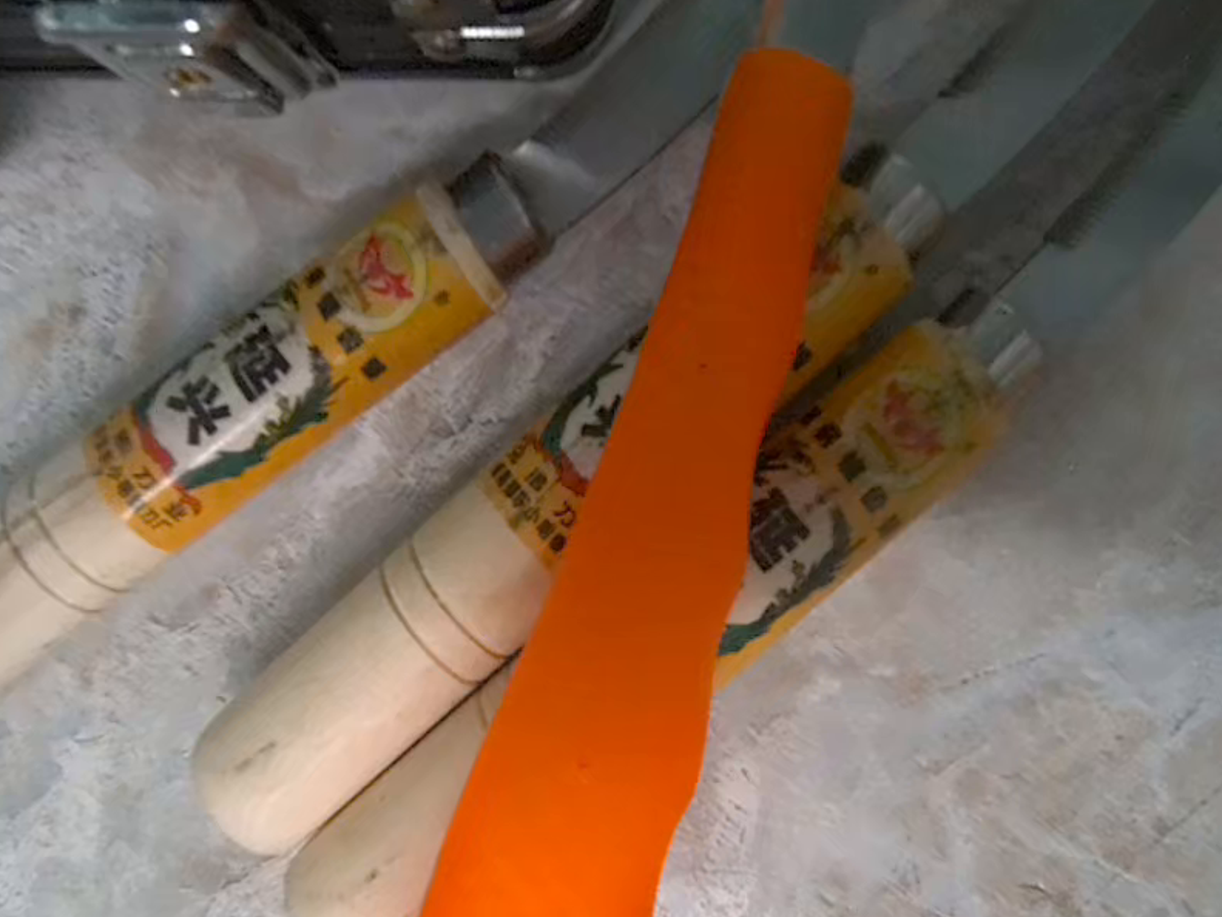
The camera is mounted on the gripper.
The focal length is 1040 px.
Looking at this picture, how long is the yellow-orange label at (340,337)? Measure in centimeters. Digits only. 6.6
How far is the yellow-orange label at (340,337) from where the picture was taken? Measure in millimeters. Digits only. 153
